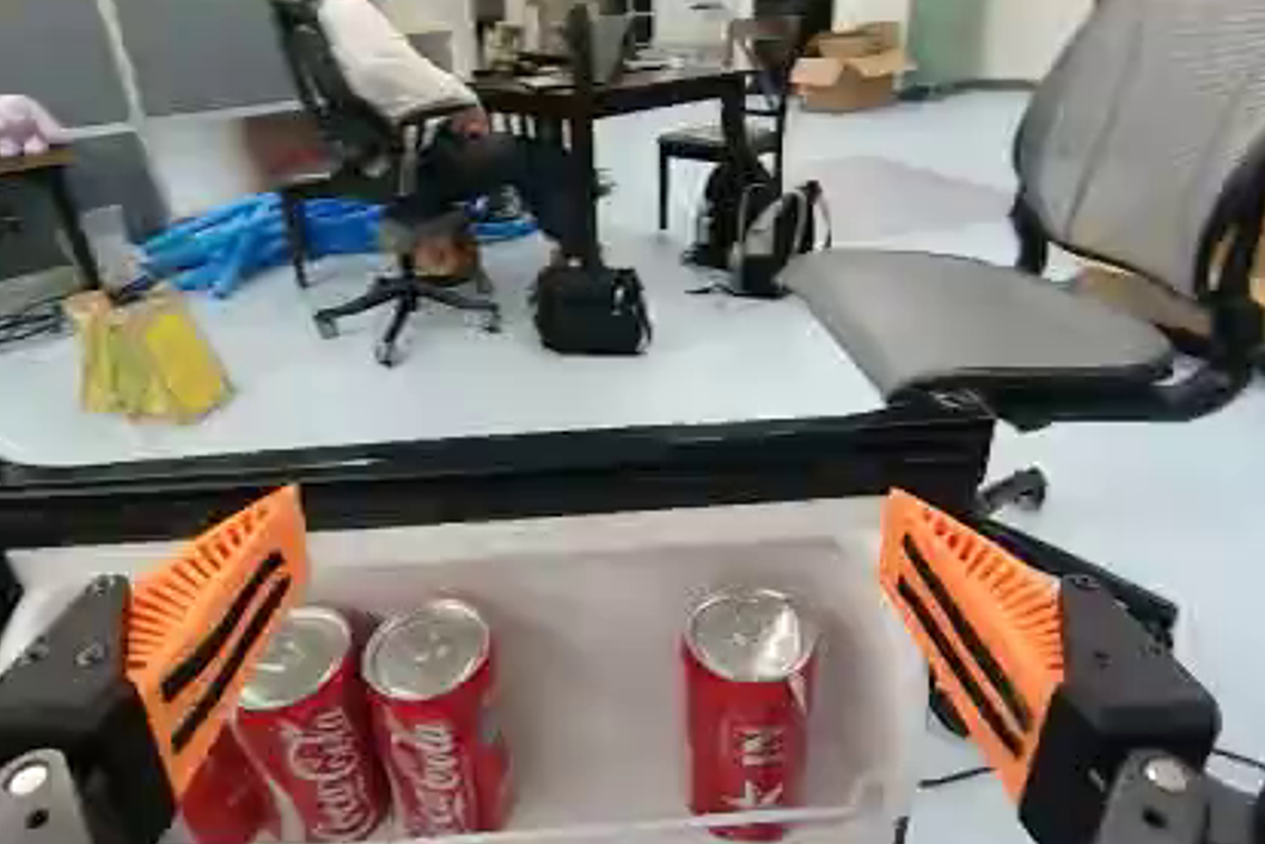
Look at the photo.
### How far should the jaws open to grab the lone can?
1.9 in wide.

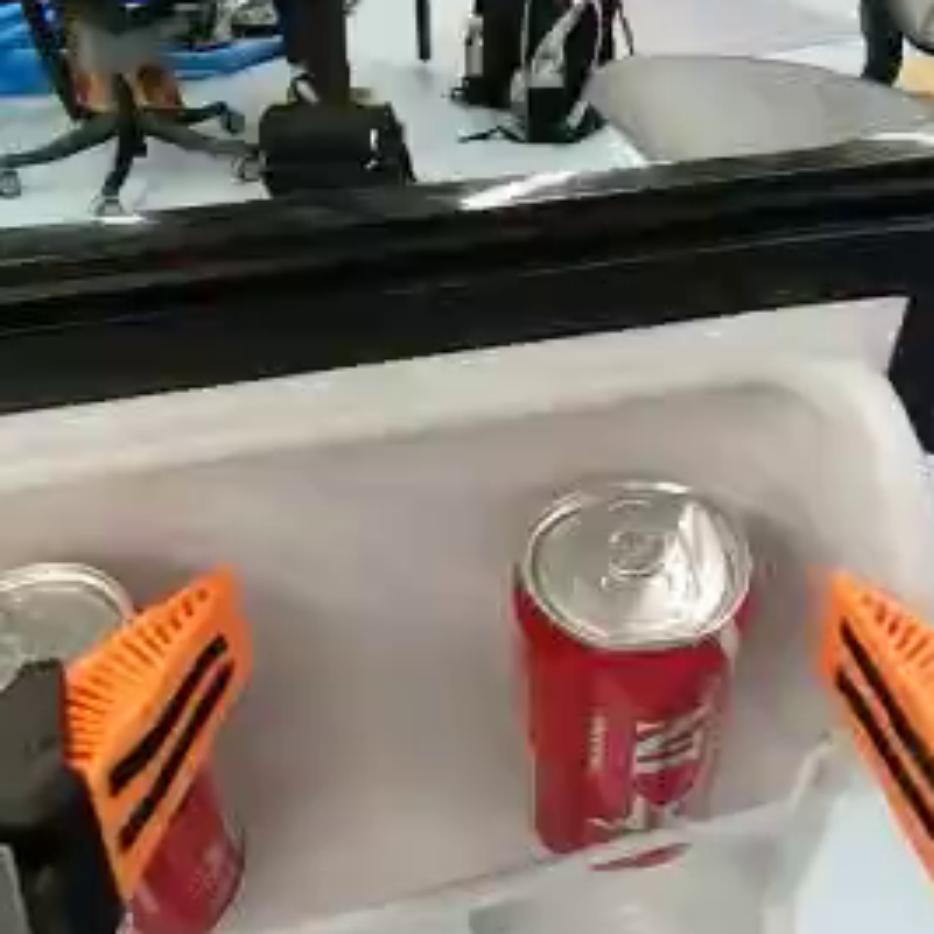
### How far should the jaws open to grab the lone red can?
2.0 in wide.

